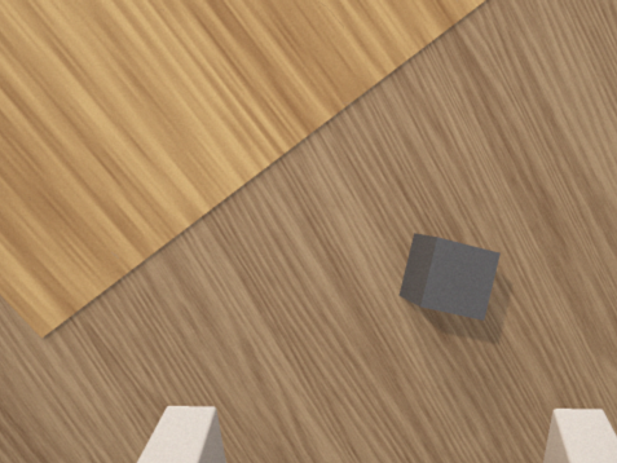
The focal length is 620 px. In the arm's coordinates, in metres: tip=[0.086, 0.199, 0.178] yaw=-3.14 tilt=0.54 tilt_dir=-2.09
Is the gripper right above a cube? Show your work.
Cube: at (449, 276)
Going straight down, the gripper lands at: (297, 322)
Offset right in the picture ≈ 0.050 m
Offset up in the picture ≈ 0.019 m
Picture right, in the arm's axes = (cos(yaw), sin(yaw)) = (cos(-3.14), sin(-3.14)) = (-1.000, -0.002)
Picture up, in the arm's axes = (-sin(yaw), cos(yaw)) = (0.002, -1.000)
Move = offset right * picture right + offset up * picture up = 0.050 * (-1.000, -0.002) + 0.019 * (0.002, -1.000) = (-0.050, -0.019) m
New position = tip + move = (0.086, 0.199) + (-0.050, -0.019) = (0.036, 0.180) m
Length of the move = sqrt((-0.050)^2 + (-0.019)^2) = 0.053 m
Lined up (within 0.02 m)? 0.053 >= 0.02, so no
